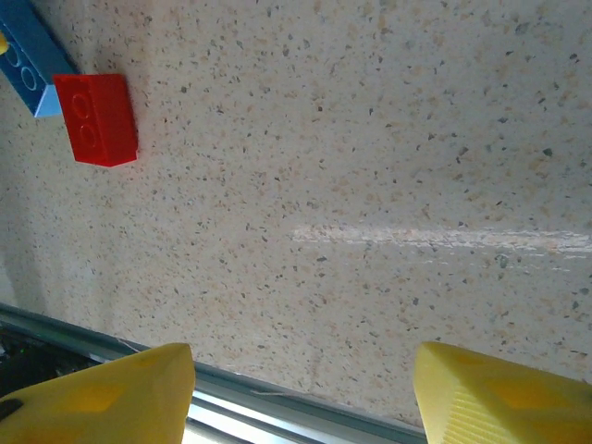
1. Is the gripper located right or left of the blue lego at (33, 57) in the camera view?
right
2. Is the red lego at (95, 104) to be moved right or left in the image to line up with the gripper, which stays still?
right
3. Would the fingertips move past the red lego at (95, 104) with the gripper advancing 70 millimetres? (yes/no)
no
